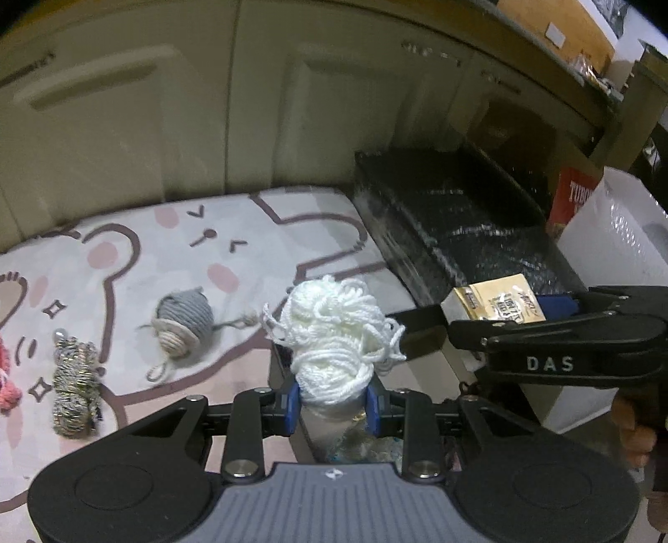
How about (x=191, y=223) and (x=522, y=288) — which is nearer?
(x=522, y=288)

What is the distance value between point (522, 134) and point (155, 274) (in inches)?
27.15

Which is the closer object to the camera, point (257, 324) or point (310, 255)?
point (257, 324)

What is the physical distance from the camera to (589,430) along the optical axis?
17.60 inches

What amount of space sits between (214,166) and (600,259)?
1.975 feet

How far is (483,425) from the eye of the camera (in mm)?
77

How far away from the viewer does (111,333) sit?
26.1 cm

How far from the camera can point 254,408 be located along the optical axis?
91 millimetres

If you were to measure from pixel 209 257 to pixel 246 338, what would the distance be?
0.12 meters

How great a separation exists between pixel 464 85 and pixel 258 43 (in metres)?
0.32

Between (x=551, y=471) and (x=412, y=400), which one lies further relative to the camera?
(x=412, y=400)

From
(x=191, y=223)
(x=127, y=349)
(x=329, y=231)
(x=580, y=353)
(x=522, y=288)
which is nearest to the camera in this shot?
(x=580, y=353)

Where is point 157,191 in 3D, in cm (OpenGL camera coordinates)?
(-24.7, 15.9, -36.5)

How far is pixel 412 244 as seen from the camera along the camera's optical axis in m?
0.36

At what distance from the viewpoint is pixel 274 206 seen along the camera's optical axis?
42.1cm

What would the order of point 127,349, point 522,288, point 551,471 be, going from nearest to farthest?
1. point 551,471
2. point 522,288
3. point 127,349

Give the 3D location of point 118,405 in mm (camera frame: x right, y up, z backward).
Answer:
(-195, -90, -223)

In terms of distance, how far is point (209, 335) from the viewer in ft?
0.94

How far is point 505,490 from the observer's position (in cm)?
4.9

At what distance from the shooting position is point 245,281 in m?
0.34

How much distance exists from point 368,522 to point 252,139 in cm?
42.9

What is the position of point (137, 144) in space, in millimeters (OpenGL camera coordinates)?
(-246, 201, -297)

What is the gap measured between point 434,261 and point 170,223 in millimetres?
332
